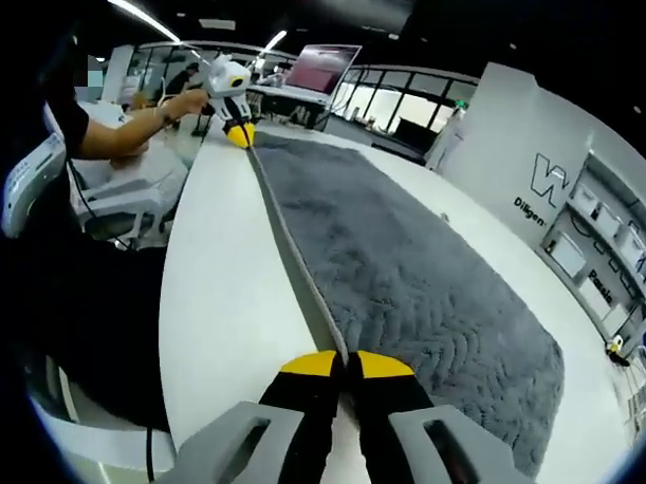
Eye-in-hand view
Q: Tell me the distance between the camera and the spot at (303, 223).
A: ~0.221 m
Q: The spot at (265, 219) and the spot at (172, 294): which one is nearer to the camera?
A: the spot at (172, 294)
Q: Between the spot at (480, 165) and the spot at (412, 107), which is at greater depth?
A: the spot at (412, 107)
Q: The spot at (265, 219) is how far from the spot at (412, 107)?
A: ~4.905 m
Q: How far apart are the spot at (480, 165) and the spot at (303, 223) in real space, point to point?
A: ~2.950 m
Q: What distance separates the spot at (172, 294) from the spot at (268, 318)?
A: ~0.064 m
Q: What depth does the camera see the spot at (203, 262) at?
A: ~0.145 m
Q: Find the distance between the spot at (268, 318) and the camera.
A: ~0.128 m
